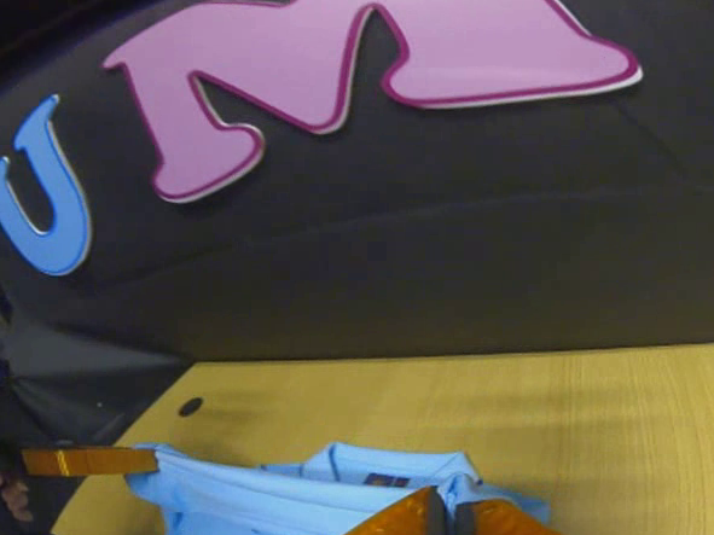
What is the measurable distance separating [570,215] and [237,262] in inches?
12.62

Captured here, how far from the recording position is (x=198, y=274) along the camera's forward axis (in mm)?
409

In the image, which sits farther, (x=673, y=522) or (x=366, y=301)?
(x=366, y=301)

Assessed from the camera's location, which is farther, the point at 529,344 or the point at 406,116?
the point at 529,344

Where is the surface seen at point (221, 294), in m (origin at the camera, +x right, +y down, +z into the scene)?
(-0.170, 0.026, 0.431)

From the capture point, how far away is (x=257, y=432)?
0.43m

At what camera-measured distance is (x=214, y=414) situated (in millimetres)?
512

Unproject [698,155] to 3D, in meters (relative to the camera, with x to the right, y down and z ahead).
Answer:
(0.229, -0.124, 0.161)

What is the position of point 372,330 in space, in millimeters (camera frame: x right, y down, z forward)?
(18, 83, 422)

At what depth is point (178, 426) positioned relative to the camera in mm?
517

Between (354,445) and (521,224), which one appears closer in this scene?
(521,224)

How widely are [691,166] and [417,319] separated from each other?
325 millimetres

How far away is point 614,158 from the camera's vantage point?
0.657 feet

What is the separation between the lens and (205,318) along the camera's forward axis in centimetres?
48.6

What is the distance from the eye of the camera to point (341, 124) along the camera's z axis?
24.7 centimetres

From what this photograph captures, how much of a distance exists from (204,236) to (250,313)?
0.14 meters

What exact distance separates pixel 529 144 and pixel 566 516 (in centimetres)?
32.0

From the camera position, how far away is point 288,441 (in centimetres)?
39.6

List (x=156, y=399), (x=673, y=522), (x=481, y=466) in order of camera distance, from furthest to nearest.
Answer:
(x=156, y=399) > (x=481, y=466) > (x=673, y=522)

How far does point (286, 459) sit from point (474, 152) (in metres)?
0.40

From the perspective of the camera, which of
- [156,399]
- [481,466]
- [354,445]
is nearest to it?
[481,466]

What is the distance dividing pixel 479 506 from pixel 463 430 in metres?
0.25

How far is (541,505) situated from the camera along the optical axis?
197 millimetres
